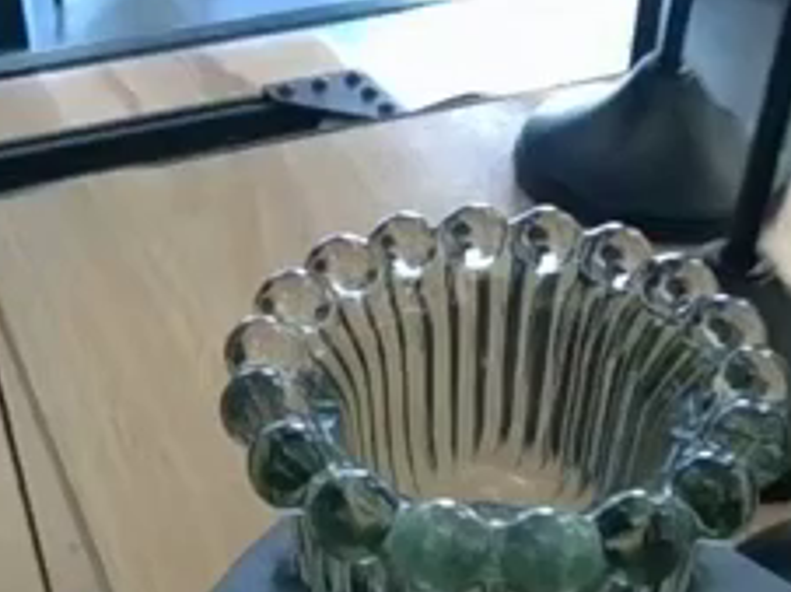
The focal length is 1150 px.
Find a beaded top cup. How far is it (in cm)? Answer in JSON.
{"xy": [509, 397], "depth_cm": 10.9}
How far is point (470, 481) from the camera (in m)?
0.12
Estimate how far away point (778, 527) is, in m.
0.19
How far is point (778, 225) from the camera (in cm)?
27.6
